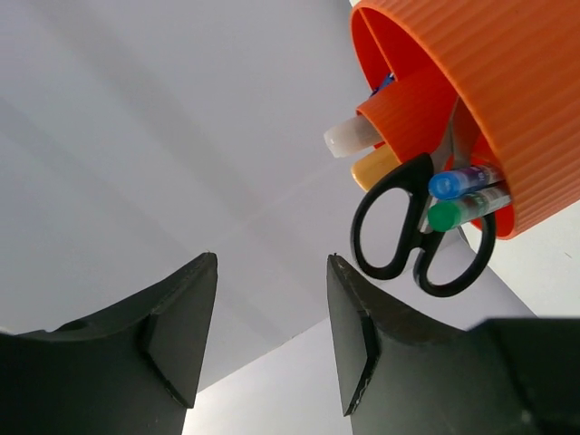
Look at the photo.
Query: Sideways distance, fingertips to the tub at 494,86? In centimetres, please.
Result: 8.0 right
Query: How deep is the tub at 494,86 relative to the fingertips, in the gripper's pointing direction? In centimetres, please.
Result: 3.5
